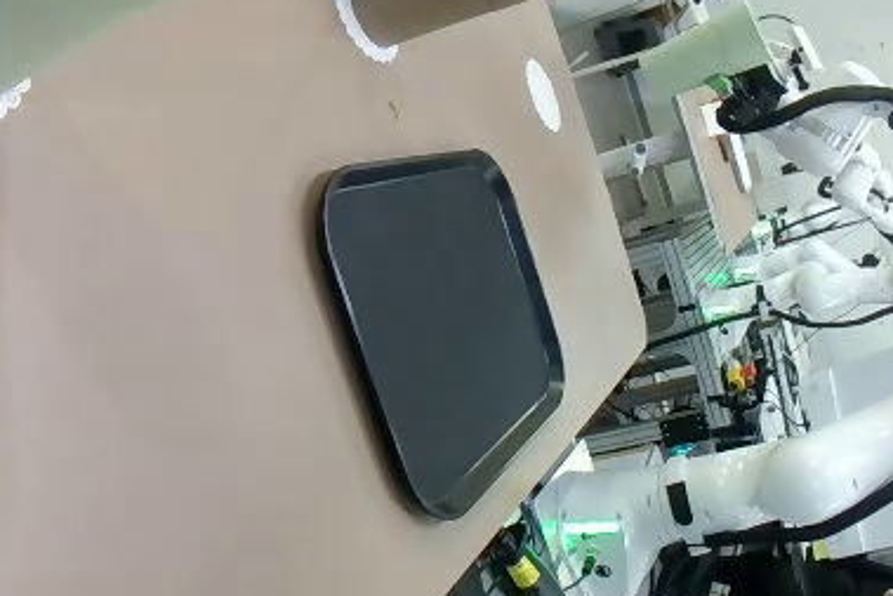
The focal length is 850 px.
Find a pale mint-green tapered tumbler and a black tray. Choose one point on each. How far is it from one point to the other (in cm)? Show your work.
Pale mint-green tapered tumbler: pixel (8, 8), depth: about 25.9 cm
Black tray: pixel (432, 272), depth: about 68.0 cm
Gap across the image: about 13.1 cm
Depth gap = 68.0 - 25.9 = 42.1 cm
Total distance = sqrt(gap across the image^2 + depth gap^2) = sqrt(13.1^2 + 42.1^2) = 44.1 cm
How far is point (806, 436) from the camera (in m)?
1.026
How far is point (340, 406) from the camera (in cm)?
53.3
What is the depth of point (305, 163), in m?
0.553
